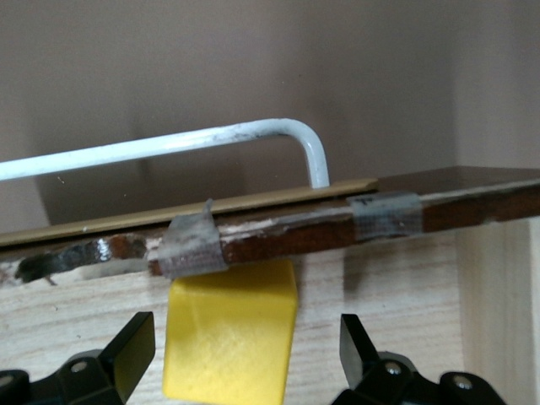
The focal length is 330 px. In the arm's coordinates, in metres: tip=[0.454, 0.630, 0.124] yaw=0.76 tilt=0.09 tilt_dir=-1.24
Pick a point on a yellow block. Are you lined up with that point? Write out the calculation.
Yellow block: at (231, 318)
Going straight down, the gripper lands at: (250, 322)
Error right in the picture ~ -0.005 m
Error up in the picture ~ 0.020 m
Picture right, in the arm's axes = (cos(yaw), sin(yaw)) = (cos(0.76), sin(0.76)) = (0.725, 0.689)
Picture up, in the arm's axes = (-sin(yaw), cos(yaw)) = (-0.689, 0.725)
Move = error right * picture right + error up * picture up = -0.005 * (0.725, 0.689) + 0.020 * (-0.689, 0.725) = (-0.017, 0.011) m
Target = tip + move = (0.454, 0.630) + (-0.017, 0.011) = (0.437, 0.641) m
Length of the move = sqrt((-0.017)**2 + 0.011**2) = 0.02025 m
Lined up (within 0.02 m)? 0.02025 >= 0.02, so no
